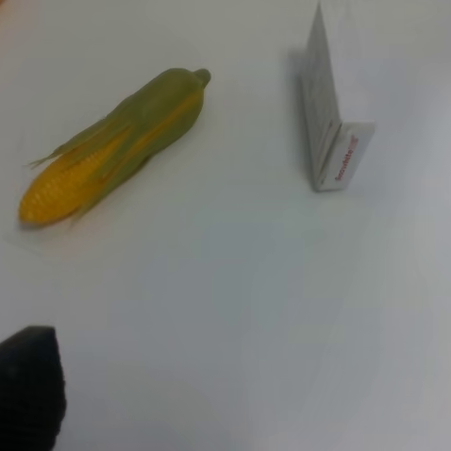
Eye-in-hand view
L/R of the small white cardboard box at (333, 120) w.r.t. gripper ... right
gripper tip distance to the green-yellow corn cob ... 36.4 centimetres
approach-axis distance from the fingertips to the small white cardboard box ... 33.4 centimetres
